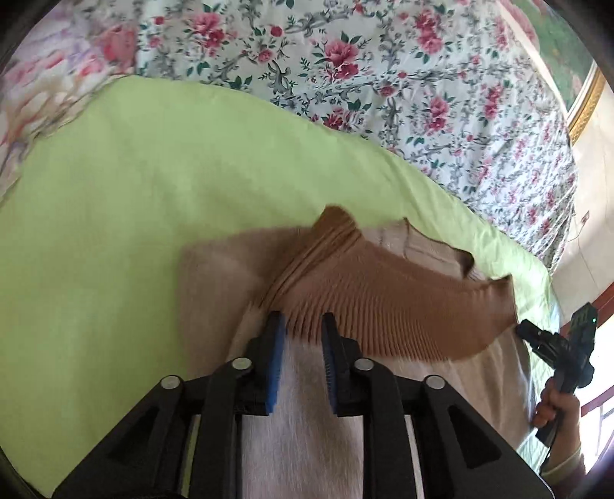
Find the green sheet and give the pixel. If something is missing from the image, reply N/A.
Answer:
(115, 215)
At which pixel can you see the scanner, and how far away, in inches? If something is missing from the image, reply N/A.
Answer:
N/A
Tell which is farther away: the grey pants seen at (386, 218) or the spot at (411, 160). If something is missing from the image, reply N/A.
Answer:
N/A
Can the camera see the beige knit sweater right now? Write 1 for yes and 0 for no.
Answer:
1
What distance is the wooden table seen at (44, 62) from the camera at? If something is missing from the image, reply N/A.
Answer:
N/A
